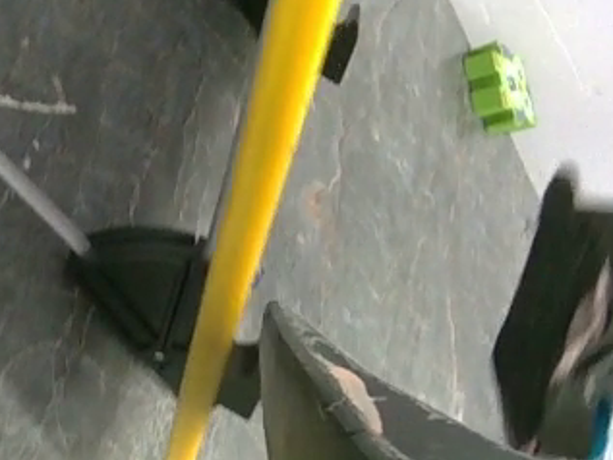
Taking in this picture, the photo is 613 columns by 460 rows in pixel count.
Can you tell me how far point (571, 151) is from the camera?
646 millimetres

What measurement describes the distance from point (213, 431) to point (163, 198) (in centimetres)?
7.5

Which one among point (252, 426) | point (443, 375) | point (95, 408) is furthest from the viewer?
point (443, 375)

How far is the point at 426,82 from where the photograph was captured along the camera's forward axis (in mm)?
488

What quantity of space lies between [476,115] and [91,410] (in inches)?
15.21

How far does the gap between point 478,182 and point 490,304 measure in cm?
7.5

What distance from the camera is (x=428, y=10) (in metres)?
0.516

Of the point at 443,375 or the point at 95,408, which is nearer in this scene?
the point at 95,408

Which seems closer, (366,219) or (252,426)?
(252,426)

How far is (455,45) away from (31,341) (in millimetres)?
399

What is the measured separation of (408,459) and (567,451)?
16.7 cm

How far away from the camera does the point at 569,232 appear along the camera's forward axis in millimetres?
218

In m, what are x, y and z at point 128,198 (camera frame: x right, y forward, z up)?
(-0.054, 0.249, 0.010)

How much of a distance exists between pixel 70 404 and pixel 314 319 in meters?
0.135

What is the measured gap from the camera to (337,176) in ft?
1.216

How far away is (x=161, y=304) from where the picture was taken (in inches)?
8.91

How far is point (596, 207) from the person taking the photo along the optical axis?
0.218 meters

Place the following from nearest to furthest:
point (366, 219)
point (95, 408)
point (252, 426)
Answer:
point (95, 408), point (252, 426), point (366, 219)

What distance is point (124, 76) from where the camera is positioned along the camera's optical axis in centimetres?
25.7

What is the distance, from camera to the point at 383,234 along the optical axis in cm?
40.0

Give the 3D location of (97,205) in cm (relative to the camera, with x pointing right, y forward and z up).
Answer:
(-6.0, 23.5, 0.7)

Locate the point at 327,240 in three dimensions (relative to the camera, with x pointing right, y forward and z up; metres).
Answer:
(0.007, 0.352, -0.004)

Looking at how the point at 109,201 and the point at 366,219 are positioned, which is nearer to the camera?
the point at 109,201
